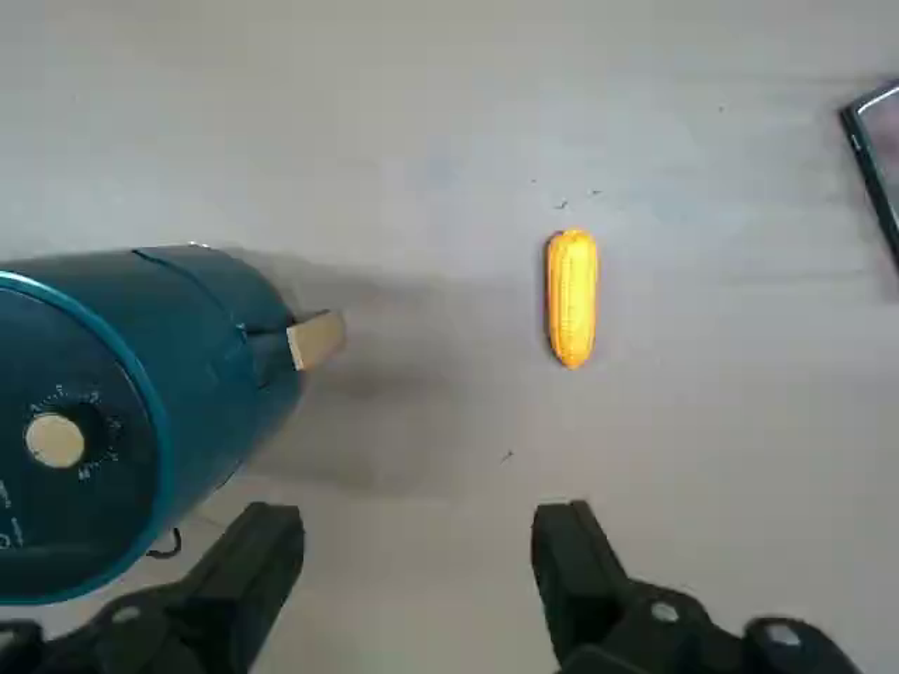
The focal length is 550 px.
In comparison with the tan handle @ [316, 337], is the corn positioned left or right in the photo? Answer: right
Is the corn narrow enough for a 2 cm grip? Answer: no
